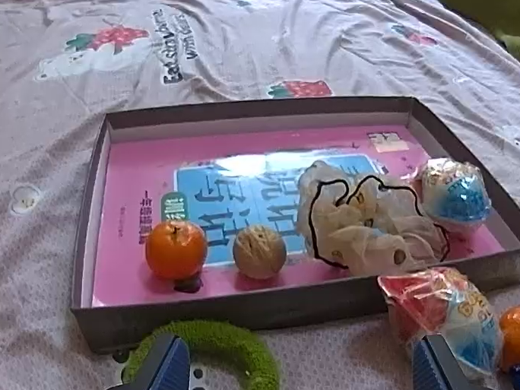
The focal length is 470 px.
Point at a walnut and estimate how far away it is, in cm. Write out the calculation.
Position in the image: (260, 254)
Edges: (233, 256), (286, 250)
Size in the image = sqrt((286 - 233)^2 + (256 - 250)^2) = 53 px
Physical size ≈ 3.3 cm
Distance = focal length * physical size / size in the image = 470 * 3.3 / 53 = 29.3 cm
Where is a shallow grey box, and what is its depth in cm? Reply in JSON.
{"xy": [237, 309], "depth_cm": 24.8}
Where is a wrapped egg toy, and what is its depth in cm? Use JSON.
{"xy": [458, 191], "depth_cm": 30.5}
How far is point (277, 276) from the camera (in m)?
0.293
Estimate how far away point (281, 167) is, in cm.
38.8
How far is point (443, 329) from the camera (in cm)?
22.1
